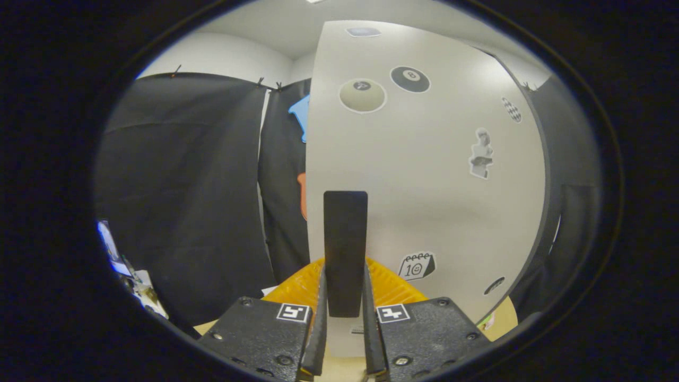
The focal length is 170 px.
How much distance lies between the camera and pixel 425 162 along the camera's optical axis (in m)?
0.162

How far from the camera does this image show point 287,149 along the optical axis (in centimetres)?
88.5

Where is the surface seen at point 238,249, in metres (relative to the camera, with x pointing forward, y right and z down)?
(0.804, -0.590, 0.332)

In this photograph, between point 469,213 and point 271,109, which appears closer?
point 469,213

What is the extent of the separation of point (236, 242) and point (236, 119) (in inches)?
31.56

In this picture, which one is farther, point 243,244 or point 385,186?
point 243,244

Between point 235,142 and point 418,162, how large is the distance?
968mm

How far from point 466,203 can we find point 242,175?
979 mm

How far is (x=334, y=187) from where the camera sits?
0.167 meters

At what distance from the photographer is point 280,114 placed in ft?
2.962

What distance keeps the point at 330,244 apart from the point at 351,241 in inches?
0.66

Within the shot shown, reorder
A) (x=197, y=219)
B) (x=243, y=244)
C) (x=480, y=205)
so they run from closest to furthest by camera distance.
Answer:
(x=480, y=205) → (x=197, y=219) → (x=243, y=244)

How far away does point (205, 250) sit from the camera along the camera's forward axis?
2.170 ft

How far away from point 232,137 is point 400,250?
3.289 ft

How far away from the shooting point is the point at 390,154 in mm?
164

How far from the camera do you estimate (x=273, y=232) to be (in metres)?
0.923

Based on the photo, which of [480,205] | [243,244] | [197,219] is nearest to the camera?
[480,205]

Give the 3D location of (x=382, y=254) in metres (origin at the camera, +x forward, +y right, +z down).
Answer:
(0.169, 0.040, 0.067)

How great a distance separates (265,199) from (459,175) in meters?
0.957

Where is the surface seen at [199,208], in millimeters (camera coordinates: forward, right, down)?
(654, -734, 60)

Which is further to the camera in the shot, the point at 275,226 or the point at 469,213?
the point at 275,226

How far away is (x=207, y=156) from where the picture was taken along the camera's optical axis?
66.6 centimetres

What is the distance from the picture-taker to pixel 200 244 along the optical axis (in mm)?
647
